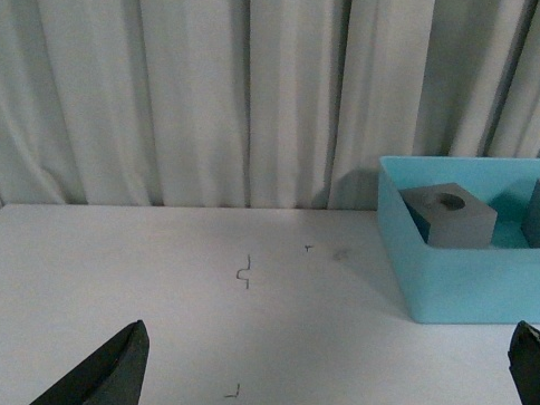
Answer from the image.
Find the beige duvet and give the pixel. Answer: This photo doesn't show any beige duvet.
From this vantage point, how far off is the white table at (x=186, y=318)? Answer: The camera is 48.1 cm from the white table at (x=186, y=318).
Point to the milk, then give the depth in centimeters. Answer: I can't find the milk in this picture.
